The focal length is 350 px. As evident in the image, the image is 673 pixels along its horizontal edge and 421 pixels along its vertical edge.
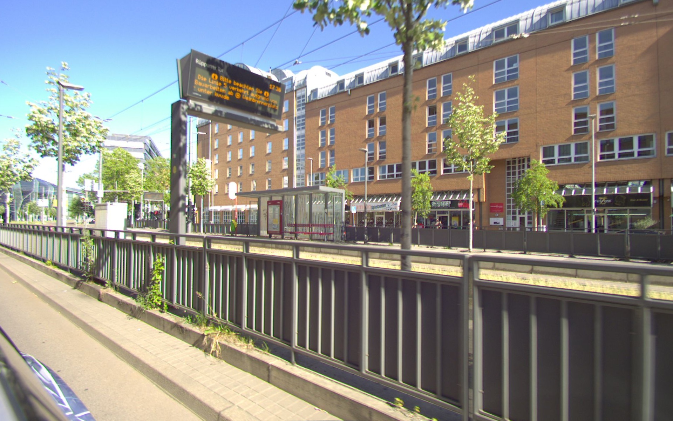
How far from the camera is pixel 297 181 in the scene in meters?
50.4

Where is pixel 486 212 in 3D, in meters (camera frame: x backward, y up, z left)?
(-33.00, -0.32, -14.61)

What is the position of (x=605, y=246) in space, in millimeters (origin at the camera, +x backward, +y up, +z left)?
(-11072, -1134, -8679)

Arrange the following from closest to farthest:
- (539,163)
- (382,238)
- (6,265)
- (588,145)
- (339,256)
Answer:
(6,265) < (339,256) < (382,238) < (539,163) < (588,145)

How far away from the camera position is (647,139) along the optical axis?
28071mm

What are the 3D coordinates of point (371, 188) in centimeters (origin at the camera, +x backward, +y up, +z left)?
(-4095, 240, -466)

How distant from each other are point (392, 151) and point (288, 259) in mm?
28488

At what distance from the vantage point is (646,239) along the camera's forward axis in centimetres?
1042

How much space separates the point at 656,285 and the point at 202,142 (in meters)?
69.8

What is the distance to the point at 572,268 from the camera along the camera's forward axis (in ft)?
29.3

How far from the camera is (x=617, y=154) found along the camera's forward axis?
86.2ft

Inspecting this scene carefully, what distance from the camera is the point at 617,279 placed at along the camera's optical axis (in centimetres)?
836

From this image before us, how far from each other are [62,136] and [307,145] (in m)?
38.5

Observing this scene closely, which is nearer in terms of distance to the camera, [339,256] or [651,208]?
[339,256]

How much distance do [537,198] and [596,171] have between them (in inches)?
274

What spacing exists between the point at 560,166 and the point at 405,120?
31.3m

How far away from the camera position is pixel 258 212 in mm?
55282

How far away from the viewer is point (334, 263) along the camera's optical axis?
12.2 m

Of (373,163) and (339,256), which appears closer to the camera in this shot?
(339,256)

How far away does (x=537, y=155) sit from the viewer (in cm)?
2963

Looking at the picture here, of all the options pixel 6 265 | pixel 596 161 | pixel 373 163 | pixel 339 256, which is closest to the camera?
pixel 6 265

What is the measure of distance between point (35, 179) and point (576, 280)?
25506mm

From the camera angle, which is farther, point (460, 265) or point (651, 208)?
point (651, 208)
